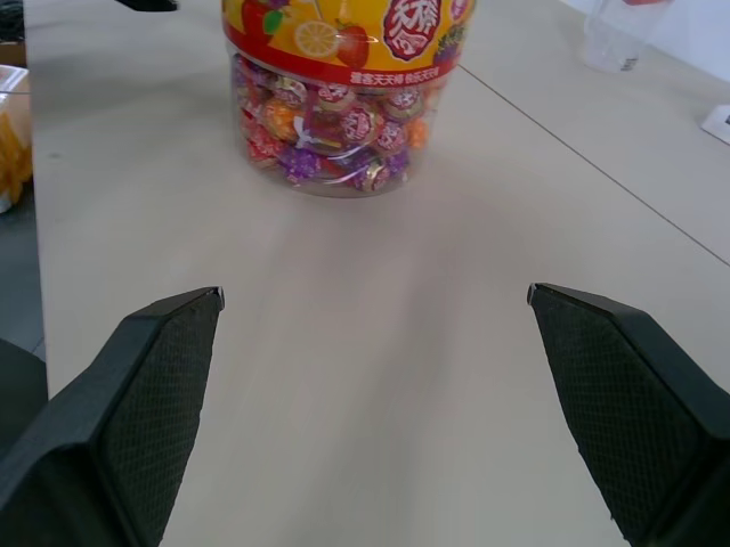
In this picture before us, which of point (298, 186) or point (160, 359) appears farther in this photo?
point (298, 186)

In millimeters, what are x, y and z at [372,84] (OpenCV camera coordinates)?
(7, -93, 221)

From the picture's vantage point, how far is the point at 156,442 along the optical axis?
0.219 feet

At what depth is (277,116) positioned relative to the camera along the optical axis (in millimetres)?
239

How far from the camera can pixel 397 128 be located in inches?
9.64

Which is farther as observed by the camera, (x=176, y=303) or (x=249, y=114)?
(x=249, y=114)

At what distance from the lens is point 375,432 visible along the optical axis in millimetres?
171

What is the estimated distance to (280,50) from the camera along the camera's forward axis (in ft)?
0.69

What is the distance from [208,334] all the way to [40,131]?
25.9 cm

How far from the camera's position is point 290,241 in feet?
0.80

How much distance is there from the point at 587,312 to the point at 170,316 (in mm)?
73

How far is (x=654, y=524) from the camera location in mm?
63

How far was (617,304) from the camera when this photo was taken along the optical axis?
78mm

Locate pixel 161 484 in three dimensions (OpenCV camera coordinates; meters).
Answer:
(-0.030, 0.033, 0.068)

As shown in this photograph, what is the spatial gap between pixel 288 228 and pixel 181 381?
0.584 feet

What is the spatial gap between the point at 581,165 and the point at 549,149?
0.03 meters

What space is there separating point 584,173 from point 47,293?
351 millimetres

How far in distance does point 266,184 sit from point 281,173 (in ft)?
0.04

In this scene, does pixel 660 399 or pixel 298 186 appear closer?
pixel 660 399

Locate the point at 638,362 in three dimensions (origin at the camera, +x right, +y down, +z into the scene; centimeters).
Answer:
(4.2, 1.3, 6.6)

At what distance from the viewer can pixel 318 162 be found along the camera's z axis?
0.25 metres
